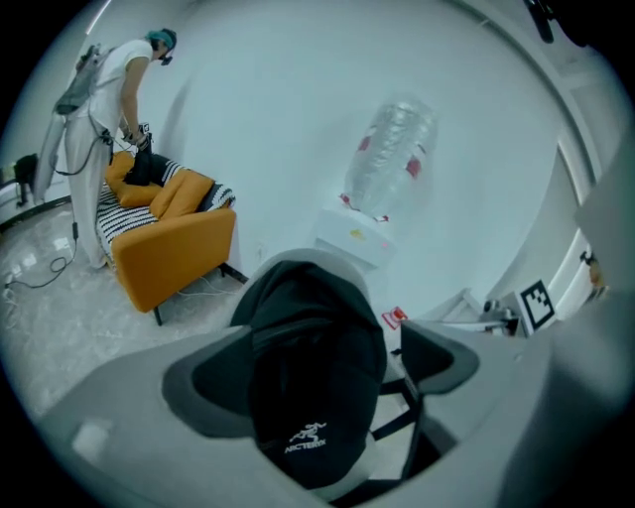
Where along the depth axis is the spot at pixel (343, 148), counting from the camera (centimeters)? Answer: Around 62.8 centimetres.
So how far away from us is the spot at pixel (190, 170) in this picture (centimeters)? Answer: Around 75.4 centimetres.
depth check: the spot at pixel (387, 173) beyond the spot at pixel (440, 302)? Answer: No.
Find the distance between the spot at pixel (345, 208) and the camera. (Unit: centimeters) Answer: Around 59.0 centimetres.
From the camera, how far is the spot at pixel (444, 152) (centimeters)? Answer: Around 52.0 centimetres.
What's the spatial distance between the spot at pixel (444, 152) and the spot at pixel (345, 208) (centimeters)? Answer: Around 58.5 centimetres.
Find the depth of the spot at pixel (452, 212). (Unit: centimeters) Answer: Around 62.5 centimetres.
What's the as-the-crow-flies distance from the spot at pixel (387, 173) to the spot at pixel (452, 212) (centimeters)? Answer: Around 48.4 centimetres.
